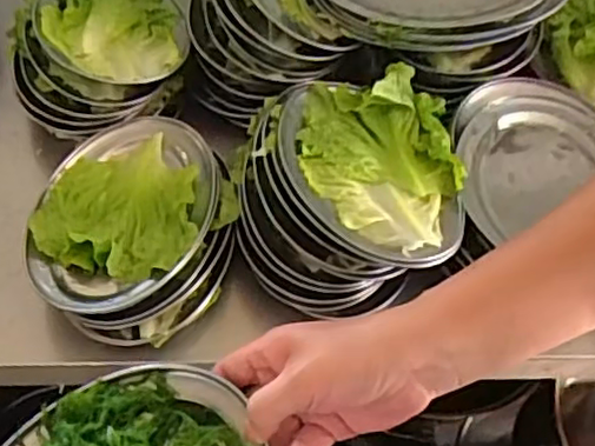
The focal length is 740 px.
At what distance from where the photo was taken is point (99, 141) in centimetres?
66.6

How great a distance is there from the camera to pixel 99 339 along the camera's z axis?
0.575m

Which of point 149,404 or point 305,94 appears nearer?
point 149,404

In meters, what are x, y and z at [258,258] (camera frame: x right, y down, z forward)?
(-0.033, 0.030, 0.622)

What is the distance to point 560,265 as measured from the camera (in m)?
0.414

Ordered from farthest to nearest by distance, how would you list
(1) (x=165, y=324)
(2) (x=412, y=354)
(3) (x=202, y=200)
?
(3) (x=202, y=200) → (1) (x=165, y=324) → (2) (x=412, y=354)

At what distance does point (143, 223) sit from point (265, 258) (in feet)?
0.358

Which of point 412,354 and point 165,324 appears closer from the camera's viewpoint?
point 412,354

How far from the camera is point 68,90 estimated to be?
675mm

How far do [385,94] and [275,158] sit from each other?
4.83 inches

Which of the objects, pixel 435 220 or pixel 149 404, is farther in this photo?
pixel 435 220

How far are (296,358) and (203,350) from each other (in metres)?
0.218

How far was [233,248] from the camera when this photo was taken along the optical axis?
2.055 ft

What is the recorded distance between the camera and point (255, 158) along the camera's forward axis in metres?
0.622

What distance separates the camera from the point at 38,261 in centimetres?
60.5

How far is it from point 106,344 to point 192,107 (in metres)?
0.281

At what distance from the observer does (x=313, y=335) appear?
1.374 feet

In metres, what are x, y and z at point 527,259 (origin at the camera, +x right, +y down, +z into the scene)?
(0.121, 0.021, 0.417)

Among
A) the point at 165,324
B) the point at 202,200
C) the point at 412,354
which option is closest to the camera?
the point at 412,354

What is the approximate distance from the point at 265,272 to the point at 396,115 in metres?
0.188

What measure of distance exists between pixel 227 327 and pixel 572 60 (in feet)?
1.329

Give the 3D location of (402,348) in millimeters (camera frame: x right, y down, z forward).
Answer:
(55, 68, 404)

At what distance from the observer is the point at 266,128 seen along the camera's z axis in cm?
64.9
